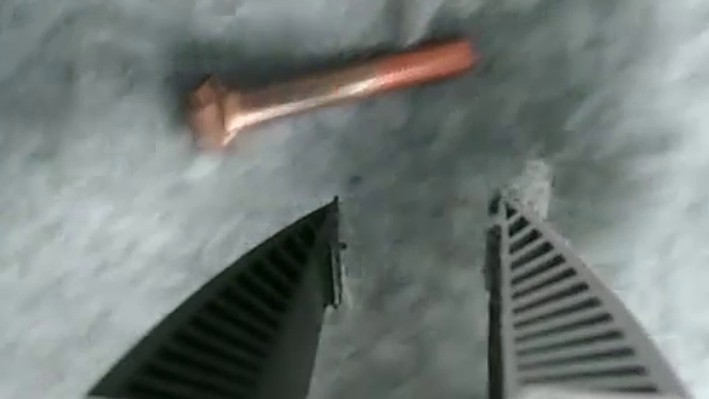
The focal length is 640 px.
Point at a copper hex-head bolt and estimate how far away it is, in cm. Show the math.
Position in the image: (326, 86)
Opposite edges: (187, 122), (454, 37)
Size in pixels = √((454 - 187)² + (122 - 37)²) = 280 px
Actual size ≈ 7.2 cm
Distance from the camera = focal length · actual size / size in pixels = 640 · 7.2 / 280 = 16.5 cm
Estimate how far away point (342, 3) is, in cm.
16.4
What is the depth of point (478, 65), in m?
0.176
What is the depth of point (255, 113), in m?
0.153
